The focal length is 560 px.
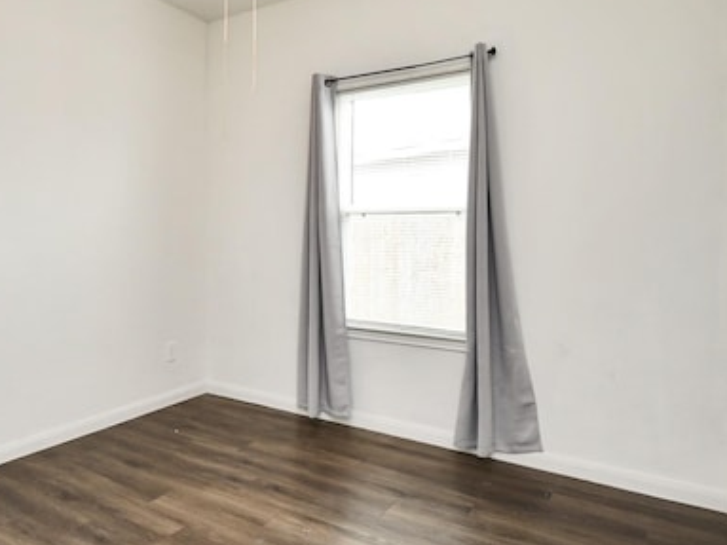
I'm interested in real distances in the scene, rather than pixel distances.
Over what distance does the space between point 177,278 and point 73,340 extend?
34.8 inches

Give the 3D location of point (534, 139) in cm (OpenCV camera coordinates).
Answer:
(85, -69, 297)

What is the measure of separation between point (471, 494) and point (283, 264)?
70.1 inches

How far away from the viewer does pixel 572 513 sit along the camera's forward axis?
261 cm

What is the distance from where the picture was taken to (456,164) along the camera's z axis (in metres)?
3.22

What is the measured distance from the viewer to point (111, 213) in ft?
10.6

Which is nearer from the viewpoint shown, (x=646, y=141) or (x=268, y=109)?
(x=646, y=141)

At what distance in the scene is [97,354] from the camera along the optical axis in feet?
10.5

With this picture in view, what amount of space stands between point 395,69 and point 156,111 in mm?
1601

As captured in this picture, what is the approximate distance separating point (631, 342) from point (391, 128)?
1.69 metres

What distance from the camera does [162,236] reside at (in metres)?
3.63

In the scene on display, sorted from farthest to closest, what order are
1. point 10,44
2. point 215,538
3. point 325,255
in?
point 325,255, point 10,44, point 215,538

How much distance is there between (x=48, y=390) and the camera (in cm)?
292

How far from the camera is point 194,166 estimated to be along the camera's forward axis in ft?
12.7

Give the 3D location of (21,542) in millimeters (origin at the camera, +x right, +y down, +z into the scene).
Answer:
(-1314, 1034, 2034)

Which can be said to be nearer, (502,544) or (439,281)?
(502,544)

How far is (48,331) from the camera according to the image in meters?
2.90

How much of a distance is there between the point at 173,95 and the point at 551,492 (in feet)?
10.6

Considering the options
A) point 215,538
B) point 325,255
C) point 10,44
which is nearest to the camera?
point 215,538

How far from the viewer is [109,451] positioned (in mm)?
2931

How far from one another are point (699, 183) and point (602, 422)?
1181 millimetres

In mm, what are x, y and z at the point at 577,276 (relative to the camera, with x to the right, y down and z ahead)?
(1021, 6, 2926)

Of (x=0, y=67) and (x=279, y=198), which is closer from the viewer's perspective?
(x=0, y=67)
